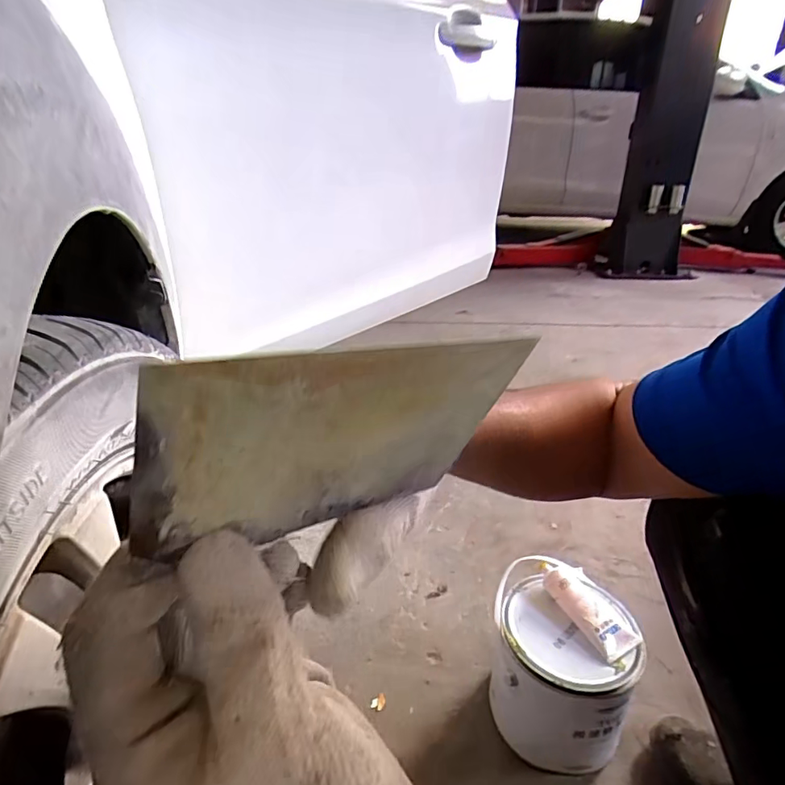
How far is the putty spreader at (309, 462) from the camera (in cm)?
16.7
